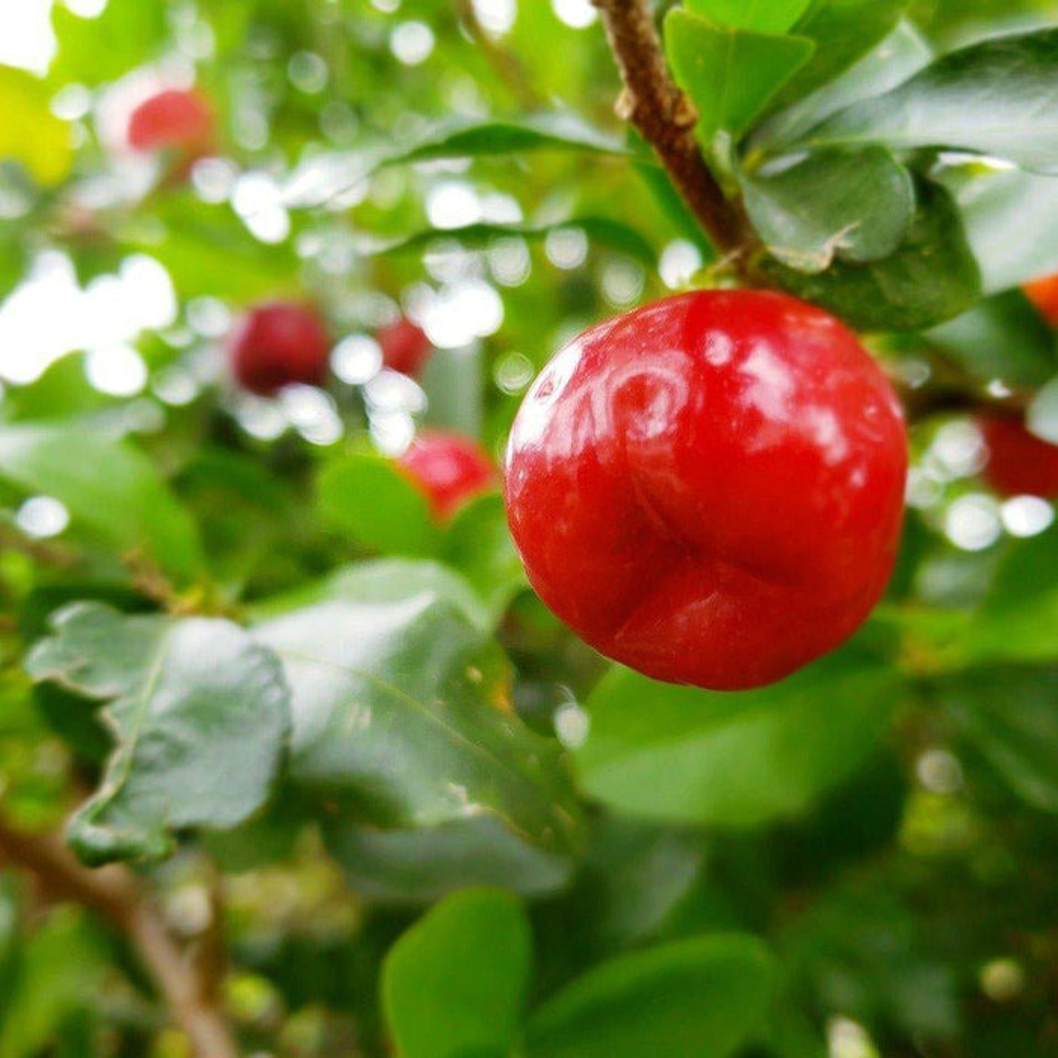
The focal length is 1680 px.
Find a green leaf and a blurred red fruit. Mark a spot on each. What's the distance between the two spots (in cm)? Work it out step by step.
Green leaf: at (451, 147), depth ≈ 16.7 cm
Blurred red fruit: at (280, 348), depth ≈ 33.2 cm
Gap in the image plane ≈ 4.1 cm
Depth gap = 33.2 - 16.7 = 16.5 cm
Straight-line distance = √(gap in the image plane² + depth gap²) = √(4.1² + 16.5²) = 17.0 cm
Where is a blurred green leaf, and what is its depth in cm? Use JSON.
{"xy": [414, 720], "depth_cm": 16.8}
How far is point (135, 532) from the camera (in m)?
0.211
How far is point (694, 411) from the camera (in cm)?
14.2
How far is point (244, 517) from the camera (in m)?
0.265
